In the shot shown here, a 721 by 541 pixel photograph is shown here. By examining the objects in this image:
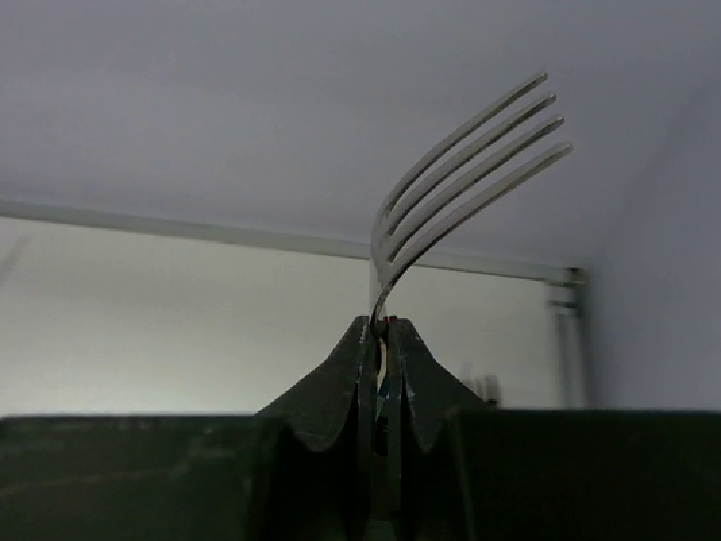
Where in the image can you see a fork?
(461,196)

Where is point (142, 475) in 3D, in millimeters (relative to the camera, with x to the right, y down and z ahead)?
(-13, 12, 32)

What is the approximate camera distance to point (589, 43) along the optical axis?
0.430 meters

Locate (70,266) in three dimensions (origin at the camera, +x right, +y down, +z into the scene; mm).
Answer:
(-345, -5, 644)

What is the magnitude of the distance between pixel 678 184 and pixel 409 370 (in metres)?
0.431

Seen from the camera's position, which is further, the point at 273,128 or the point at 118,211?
the point at 118,211

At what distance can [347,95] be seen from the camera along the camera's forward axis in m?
0.504

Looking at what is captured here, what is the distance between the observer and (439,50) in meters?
0.453

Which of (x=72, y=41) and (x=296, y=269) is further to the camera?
(x=296, y=269)

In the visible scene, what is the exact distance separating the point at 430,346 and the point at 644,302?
0.229m

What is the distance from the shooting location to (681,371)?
40.9 cm

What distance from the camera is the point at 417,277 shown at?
2.150 feet

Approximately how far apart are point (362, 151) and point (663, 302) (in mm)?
322

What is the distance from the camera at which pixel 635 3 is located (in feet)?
1.307

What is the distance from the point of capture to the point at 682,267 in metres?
0.418

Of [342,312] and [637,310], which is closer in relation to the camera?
[637,310]

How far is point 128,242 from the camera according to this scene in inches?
26.26

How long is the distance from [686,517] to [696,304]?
439 millimetres
